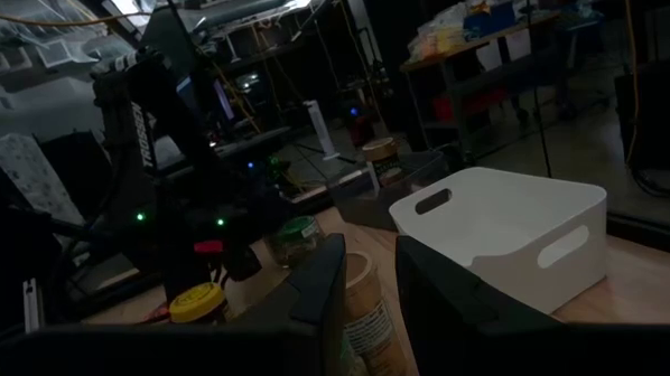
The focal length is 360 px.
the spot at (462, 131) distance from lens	308.5 cm
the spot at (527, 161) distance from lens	281.9 cm
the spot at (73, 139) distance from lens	401.1 cm
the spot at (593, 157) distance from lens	246.8 cm
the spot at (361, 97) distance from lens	445.2 cm
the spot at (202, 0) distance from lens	414.2 cm
